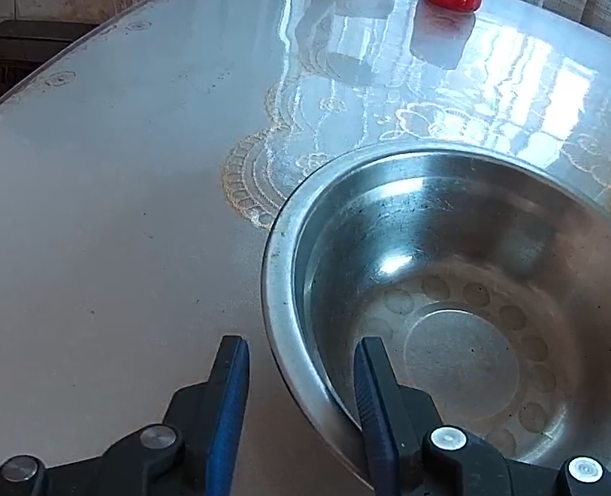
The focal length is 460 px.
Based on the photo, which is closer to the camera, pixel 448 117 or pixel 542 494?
pixel 542 494

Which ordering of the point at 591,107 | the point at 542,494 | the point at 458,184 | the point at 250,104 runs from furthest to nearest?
the point at 591,107 > the point at 250,104 > the point at 458,184 > the point at 542,494

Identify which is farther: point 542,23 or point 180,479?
point 542,23

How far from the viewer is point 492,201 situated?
0.192 m

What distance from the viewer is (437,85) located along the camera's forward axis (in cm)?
37.2

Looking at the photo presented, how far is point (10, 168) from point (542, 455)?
310mm

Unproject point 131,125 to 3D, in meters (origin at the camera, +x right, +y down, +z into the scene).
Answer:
(-0.111, -0.077, 0.273)

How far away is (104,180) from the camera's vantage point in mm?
236

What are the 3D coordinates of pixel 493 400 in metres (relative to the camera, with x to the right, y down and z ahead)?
(0.076, 0.062, 0.170)

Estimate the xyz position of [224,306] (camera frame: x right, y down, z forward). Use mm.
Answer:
(-34, 25, 192)

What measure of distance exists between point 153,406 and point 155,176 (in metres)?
0.133

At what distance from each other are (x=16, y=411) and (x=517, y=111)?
413 mm

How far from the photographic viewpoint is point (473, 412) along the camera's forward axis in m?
0.166

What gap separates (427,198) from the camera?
18.9 cm

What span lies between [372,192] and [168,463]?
13.1 cm

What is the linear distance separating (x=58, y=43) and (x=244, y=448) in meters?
1.340

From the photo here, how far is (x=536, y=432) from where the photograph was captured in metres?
0.159

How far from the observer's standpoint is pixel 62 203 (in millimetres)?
221

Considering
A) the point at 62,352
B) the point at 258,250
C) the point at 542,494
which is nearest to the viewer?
the point at 542,494

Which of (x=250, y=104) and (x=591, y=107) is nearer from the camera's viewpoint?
(x=250, y=104)

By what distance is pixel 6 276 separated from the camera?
184 millimetres

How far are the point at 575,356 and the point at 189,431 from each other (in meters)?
0.165

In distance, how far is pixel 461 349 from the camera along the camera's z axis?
0.184 m
